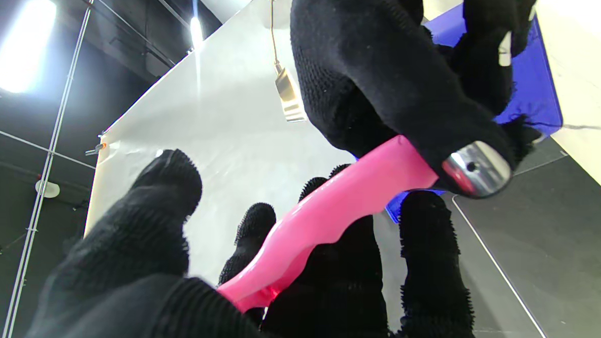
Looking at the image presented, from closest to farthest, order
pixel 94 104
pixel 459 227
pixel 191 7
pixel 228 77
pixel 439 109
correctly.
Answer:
pixel 439 109 → pixel 459 227 → pixel 228 77 → pixel 94 104 → pixel 191 7

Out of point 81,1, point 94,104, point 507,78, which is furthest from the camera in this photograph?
point 81,1

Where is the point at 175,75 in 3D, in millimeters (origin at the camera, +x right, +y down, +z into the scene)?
(-463, -343, 1013)

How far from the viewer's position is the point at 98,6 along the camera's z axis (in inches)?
149.27

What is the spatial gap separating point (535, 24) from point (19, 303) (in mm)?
2858

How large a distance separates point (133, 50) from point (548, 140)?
16.593 feet

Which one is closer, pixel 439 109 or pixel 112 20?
pixel 439 109

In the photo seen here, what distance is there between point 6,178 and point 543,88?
2.973 m

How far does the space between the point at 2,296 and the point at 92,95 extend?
6.940 feet

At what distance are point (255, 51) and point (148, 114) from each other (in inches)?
20.02

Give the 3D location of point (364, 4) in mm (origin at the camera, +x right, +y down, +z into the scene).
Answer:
(22, -56, 95)

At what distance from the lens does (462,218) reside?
469 millimetres

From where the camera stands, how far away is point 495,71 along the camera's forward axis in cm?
11.6

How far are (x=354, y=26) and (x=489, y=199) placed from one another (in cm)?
49.0

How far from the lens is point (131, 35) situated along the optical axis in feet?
14.082

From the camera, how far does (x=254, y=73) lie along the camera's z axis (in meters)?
0.877

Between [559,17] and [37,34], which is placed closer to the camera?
[559,17]

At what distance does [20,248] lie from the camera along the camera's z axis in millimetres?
1893

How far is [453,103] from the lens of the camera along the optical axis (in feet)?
0.273

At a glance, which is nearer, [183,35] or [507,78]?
[507,78]

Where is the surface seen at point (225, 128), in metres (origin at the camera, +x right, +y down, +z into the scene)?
(-0.233, -0.125, 0.848)

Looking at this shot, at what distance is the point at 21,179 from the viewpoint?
6.696ft

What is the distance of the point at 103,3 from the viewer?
3898 mm
